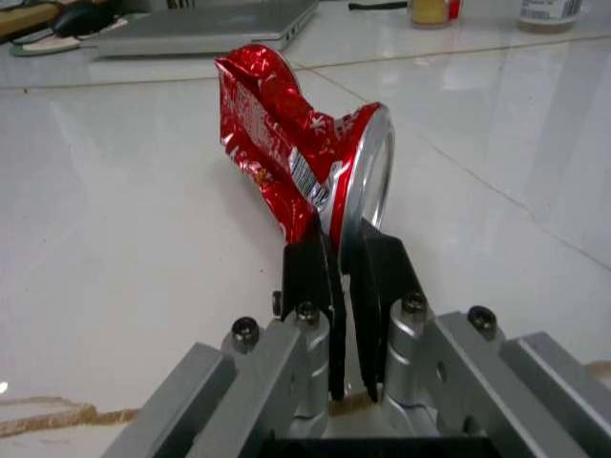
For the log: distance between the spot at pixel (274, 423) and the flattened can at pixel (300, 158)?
8.9 cm.

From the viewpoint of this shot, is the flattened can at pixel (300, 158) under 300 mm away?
Yep.

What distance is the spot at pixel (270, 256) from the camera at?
15.8 cm.

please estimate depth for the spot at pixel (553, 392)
6.4 cm.

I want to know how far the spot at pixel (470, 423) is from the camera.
6.6 cm.

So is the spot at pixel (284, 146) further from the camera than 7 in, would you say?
Nope.

